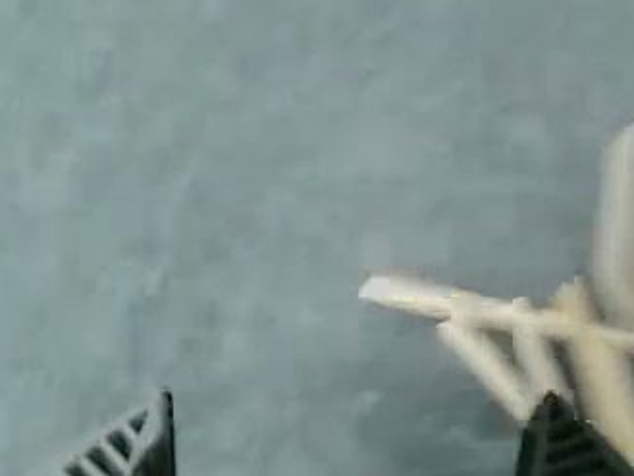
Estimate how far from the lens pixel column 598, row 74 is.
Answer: Around 23.8 cm.
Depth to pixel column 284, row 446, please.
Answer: Around 21.6 cm.
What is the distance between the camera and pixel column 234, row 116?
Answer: Around 23.1 cm.
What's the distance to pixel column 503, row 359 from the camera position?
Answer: Around 21.8 cm.
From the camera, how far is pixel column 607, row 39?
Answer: Around 24.0 cm.
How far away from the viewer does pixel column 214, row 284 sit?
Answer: Around 22.2 cm.
